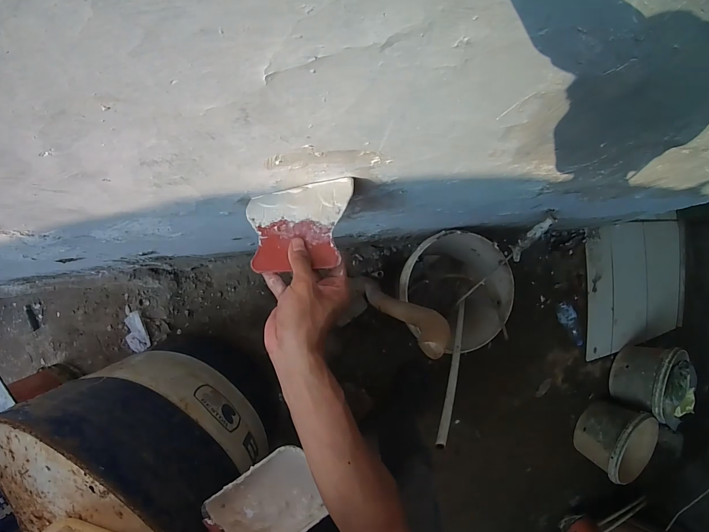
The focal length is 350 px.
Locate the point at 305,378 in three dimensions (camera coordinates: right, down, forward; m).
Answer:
(-0.042, 0.102, 0.305)

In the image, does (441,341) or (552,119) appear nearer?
(552,119)

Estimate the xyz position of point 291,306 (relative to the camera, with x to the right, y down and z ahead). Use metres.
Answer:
(-0.056, 0.036, 0.308)

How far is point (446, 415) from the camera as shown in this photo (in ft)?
2.104

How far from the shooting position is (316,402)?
0.305m

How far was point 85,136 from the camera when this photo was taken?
0.166m

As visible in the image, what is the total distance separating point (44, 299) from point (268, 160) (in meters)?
1.481

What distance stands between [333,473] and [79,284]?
1242 millimetres

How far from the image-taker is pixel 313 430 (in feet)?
1.015

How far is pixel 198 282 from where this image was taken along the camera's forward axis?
3.773 ft

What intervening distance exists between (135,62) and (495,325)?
38.43 inches

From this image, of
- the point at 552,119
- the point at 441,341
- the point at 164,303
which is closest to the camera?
the point at 552,119

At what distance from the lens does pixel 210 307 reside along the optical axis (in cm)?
116.5

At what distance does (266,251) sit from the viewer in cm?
36.0

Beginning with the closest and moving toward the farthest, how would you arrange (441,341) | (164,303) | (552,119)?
1. (552,119)
2. (441,341)
3. (164,303)

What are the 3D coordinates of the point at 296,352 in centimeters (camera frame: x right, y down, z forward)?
(-5.1, 7.8, 30.5)

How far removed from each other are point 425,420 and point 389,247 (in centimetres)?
62.5

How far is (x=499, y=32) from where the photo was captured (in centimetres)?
13.8

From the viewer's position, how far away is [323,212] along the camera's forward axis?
0.370 m

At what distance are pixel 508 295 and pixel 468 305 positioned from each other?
17.9 centimetres

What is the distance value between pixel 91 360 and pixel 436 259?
1.413 metres

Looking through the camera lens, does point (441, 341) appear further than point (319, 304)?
Yes
